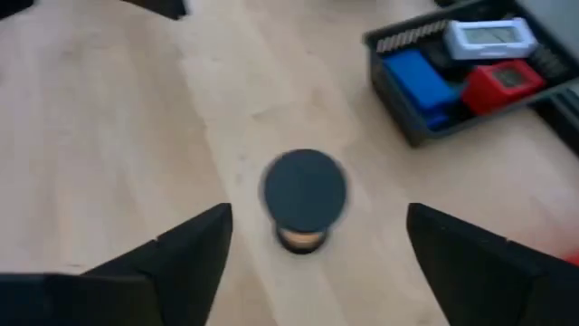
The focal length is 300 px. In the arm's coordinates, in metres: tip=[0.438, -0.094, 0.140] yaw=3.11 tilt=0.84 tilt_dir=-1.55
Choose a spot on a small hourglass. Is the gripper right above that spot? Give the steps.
Small hourglass: pixel (305, 199)
Going straight down, the gripper lands at: (315, 238)
Gap right in the image: about -0.005 m
Gap up in the image: about 0.019 m
Image right, in the arm's axes = (cos(yaw), sin(yaw)) = (cos(3.11), sin(3.11)) = (-1.000, 0.032)
Image up, in the arm's axes = (-sin(yaw), cos(yaw)) = (-0.032, -1.000)
Move = gap right * image right + gap up * image up = -0.005 * (-1.000, 0.032) + 0.019 * (-0.032, -1.000) = (0.004, -0.019) m
Goal = tip + move = (0.438, -0.094) + (0.004, -0.019) = (0.442, -0.113) m
Distance to move = sqrt(0.004^2 + (-0.019)^2) = 0.019 m
Lined up (within 0.02 m)? 0.019 < 0.02, so yes
